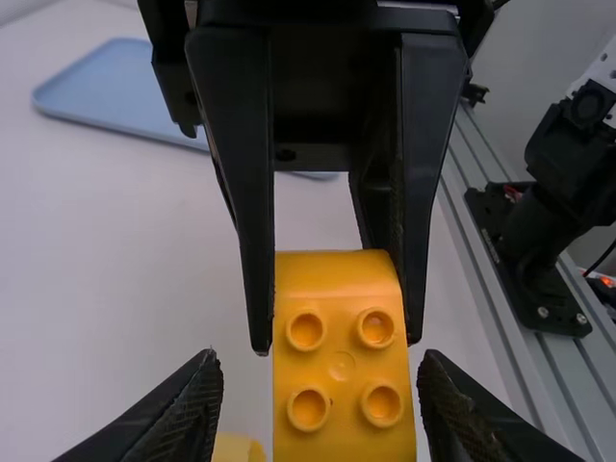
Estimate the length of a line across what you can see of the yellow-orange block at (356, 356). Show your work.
Physical size ≈ 3.0 cm
Endpoints: (272, 356), (407, 356)
Apparent size = 407 - 272 = 135 px
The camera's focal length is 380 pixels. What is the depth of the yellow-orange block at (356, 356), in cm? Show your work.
Distance from the camera = focal length * physical size / apparent size = 380 * 3.0 / 135 = 8.4 cm
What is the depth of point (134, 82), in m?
0.527
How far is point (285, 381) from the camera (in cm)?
8.1
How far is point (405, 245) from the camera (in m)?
0.091
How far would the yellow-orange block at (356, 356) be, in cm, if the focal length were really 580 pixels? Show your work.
Distance from the camera = focal length * physical size / apparent size = 580 * 3.0 / 135 = 12.9 cm
